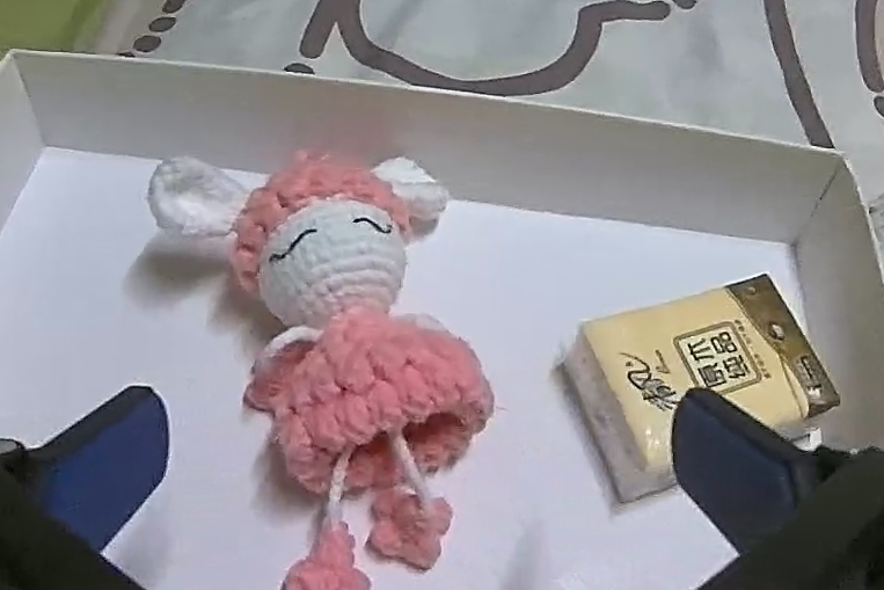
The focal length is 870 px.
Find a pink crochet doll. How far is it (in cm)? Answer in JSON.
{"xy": [373, 395], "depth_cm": 22.1}
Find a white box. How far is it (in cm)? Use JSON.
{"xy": [26, 285], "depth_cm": 29.0}
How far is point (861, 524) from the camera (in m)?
0.078
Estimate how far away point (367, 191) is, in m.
0.263
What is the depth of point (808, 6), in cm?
40.1
